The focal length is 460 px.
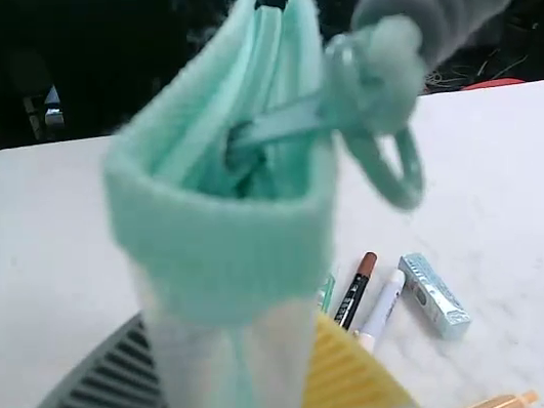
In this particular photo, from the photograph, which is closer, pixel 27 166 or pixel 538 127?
pixel 27 166

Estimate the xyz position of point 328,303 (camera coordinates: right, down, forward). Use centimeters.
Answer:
(3.5, 6.2, 29.0)

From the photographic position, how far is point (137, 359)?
12.6 centimetres

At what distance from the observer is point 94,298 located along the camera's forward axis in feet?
0.996

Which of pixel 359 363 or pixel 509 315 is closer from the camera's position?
pixel 359 363

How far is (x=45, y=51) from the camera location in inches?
22.88

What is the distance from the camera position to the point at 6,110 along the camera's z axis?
1.339 m

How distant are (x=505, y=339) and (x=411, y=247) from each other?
0.286 feet

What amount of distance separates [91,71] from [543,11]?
1.999 metres

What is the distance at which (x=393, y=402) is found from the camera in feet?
0.397

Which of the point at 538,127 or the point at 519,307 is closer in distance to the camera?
the point at 519,307

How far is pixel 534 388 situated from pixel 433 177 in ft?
0.653

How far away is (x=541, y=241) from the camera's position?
1.161 ft

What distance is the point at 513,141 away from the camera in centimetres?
46.7

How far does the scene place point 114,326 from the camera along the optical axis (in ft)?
0.939

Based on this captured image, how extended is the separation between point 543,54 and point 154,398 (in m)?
2.319

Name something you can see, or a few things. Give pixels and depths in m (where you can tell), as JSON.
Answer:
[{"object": "brown pen", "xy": [353, 291], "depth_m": 0.302}, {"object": "mint green pouch", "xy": [232, 226]}, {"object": "white pen", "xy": [382, 309], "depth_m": 0.293}, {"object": "mint box", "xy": [432, 293], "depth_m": 0.289}]

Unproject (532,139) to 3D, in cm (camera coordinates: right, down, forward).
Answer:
(25.7, -6.4, 46.9)
